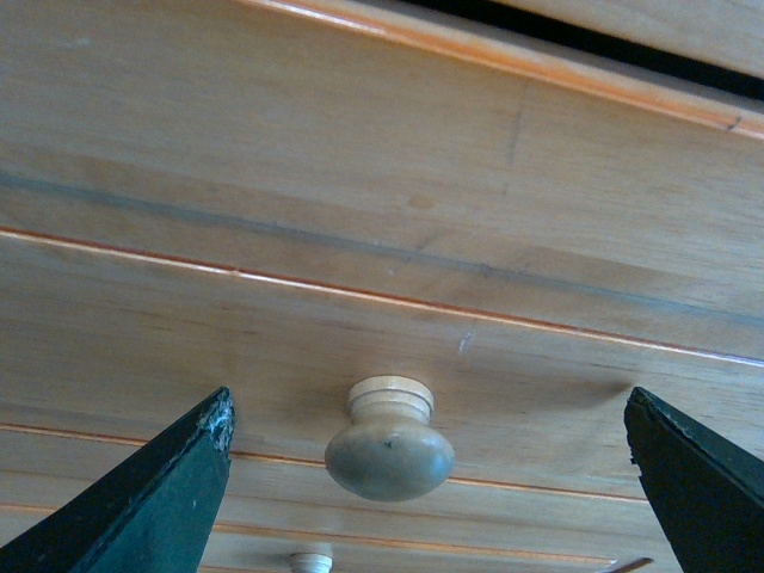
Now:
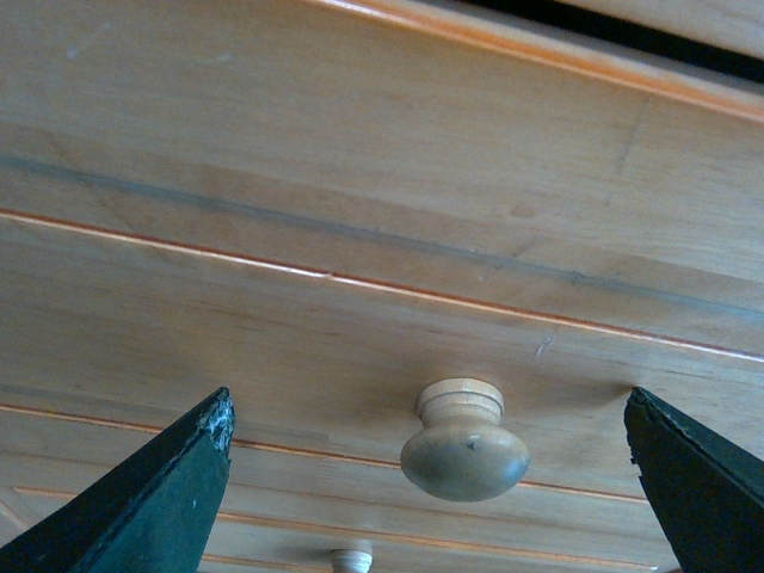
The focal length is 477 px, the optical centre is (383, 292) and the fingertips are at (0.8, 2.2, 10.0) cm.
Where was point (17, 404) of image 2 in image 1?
out of view
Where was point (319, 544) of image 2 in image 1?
[276, 549]
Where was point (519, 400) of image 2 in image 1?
[450, 397]
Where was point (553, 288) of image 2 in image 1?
[465, 281]
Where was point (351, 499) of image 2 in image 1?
[300, 502]
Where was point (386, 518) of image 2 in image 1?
[340, 520]
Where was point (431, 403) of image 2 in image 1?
[357, 402]
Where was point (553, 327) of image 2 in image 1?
[471, 322]
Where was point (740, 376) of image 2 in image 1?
[664, 368]
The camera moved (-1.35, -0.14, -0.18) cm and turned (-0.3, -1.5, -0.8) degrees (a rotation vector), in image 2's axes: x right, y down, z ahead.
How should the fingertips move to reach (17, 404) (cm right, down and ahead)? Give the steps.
In image 1: out of view, so can't triangulate
Depth ≈ 12.0 cm
Right of the camera = (x - centre x) · depth / focal length = (17 - 383) · 12.0 / 477 = -9.2 cm
Down from the camera = (y - centre y) · depth / focal length = (404 - 292) · 12.0 / 477 = 2.8 cm
Offset = (right, down, depth) - fingertips = (-9.2, 2.8, 12.0) - (0.8, 2.2, 10.0) = (-10.0, 0.6, 2.0) cm
Between the fingers? no
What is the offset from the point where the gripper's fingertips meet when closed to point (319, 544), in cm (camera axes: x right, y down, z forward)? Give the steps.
In image 1: (276, 549)
Lens distortion: small
Corrected for the turn = (276, 549) rotated by (0.3, 1.5, 0.8) degrees = (286, 543)
Parallax in x = 286 - 319 = -33 px
Pixels from centre = 286 - 383 = -97 px
Depth = (focal length · move right - pixels from centre · move ahead) / parallax = (477 · (-1.35) - (-97) · (-0.18)) / (-33) = (-643.95 - 17.46) / (-33) = -661.41 / (-33) = 20.0 cm
Right of the camera ≈ -2.7 cm
Down from the camera ≈ 10.7 cm
Offset = (right, down, depth) - fingertips = (-2.7, 10.7, 20.0) - (0.8, 2.2, 10.0) = (-3.5, 8.5, 10.0) cm
Between the fingers? no
